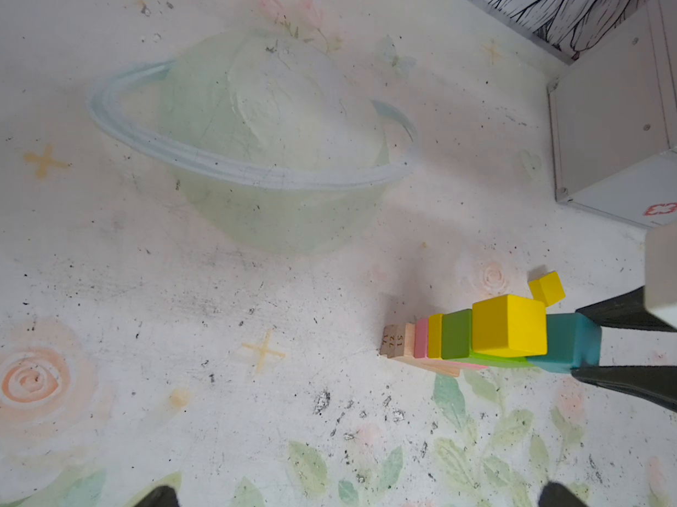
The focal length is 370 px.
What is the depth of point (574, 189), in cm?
42.9
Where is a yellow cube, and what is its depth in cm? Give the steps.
Pixel: (507, 318)
Edge pixels: (472, 326), (545, 326)
Apparent size = 545 − 472 = 73 px
Physical size ≈ 4.1 cm
Depth = focal length × physical size / apparent size = 370 × 4.1 / 73 = 20.8 cm
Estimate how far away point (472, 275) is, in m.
0.377
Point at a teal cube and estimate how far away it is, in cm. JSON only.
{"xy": [573, 334], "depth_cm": 21.8}
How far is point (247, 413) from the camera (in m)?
0.269
